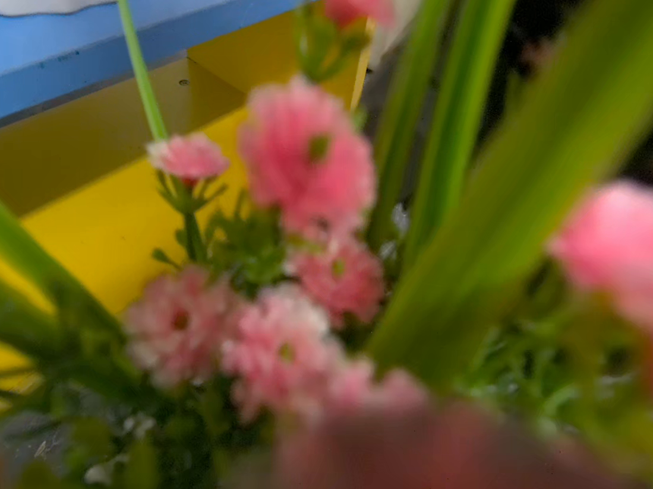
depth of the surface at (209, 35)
162 millimeters.
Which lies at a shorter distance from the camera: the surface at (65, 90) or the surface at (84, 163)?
The surface at (65, 90) is closer.
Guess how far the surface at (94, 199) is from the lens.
The surface at (94, 199) sits about 258 millimeters away.
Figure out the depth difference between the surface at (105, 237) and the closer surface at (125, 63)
Looks like 102 millimeters.
